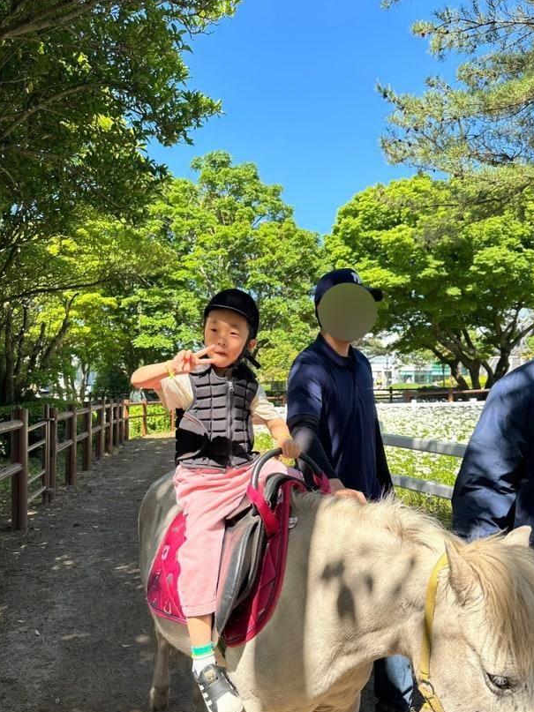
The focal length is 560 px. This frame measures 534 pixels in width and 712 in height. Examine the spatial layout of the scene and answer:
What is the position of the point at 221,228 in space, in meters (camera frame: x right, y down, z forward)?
(-1.86, -5.25, 23.34)

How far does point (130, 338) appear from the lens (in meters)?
25.3

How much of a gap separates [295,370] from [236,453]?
0.48 metres

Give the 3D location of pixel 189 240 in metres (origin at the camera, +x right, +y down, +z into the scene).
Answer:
(-3.38, -5.02, 24.58)

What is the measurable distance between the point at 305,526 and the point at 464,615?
606 mm

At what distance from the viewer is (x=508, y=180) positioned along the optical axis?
7753 mm

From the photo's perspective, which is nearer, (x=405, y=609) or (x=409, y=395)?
(x=405, y=609)

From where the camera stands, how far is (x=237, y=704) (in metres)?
1.80

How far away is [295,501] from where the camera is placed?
77.2 inches

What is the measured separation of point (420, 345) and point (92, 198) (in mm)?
23203

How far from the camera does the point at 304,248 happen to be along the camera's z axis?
81.4 feet

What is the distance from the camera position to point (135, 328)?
25175 millimetres

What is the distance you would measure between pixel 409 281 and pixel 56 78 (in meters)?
20.7

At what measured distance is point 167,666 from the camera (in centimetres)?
296

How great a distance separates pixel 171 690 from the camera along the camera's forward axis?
10.5ft

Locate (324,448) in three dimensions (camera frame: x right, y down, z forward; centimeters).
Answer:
(26, 42, 250)

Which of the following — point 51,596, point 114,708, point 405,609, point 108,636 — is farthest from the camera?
point 51,596

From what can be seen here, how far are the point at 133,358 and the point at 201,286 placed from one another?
237 inches

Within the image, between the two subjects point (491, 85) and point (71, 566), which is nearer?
point (71, 566)

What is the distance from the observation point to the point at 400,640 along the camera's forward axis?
5.35ft

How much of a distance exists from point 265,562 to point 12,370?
530 inches

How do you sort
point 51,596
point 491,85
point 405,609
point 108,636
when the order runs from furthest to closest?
point 491,85, point 51,596, point 108,636, point 405,609

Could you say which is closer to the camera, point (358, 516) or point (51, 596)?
point (358, 516)
